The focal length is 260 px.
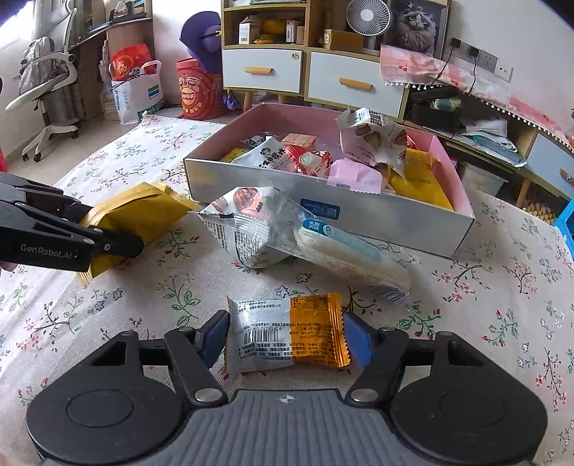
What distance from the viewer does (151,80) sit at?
1166 mm

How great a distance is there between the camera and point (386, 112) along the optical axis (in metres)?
0.835

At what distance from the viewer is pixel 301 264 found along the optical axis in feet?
0.629

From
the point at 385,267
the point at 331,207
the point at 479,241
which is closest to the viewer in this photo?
the point at 385,267

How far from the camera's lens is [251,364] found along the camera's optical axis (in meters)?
0.129

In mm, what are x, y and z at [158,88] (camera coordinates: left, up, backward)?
(789, 1001, -1249)

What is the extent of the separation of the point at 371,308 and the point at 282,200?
0.298ft

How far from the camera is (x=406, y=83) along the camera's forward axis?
718 mm

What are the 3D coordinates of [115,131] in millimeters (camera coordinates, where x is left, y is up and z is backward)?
(1051, 745, -1250)

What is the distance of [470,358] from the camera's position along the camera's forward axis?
6.7cm

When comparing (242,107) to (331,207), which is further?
(242,107)

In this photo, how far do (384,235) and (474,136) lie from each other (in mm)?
895

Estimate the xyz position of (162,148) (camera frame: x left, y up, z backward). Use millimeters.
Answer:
(181, 151, -332)

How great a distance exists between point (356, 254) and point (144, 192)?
165 millimetres

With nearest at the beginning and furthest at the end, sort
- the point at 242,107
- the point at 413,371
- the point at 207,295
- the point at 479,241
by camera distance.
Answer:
the point at 413,371
the point at 207,295
the point at 479,241
the point at 242,107

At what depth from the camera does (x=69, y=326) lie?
0.483 ft

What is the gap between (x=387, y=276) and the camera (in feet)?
0.508

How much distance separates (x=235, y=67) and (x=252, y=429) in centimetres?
120.9

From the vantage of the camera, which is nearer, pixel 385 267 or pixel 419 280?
pixel 385 267

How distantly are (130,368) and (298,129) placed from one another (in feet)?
1.166

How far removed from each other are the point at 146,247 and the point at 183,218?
44 mm

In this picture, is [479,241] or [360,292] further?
[479,241]

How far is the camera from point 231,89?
1.000 metres
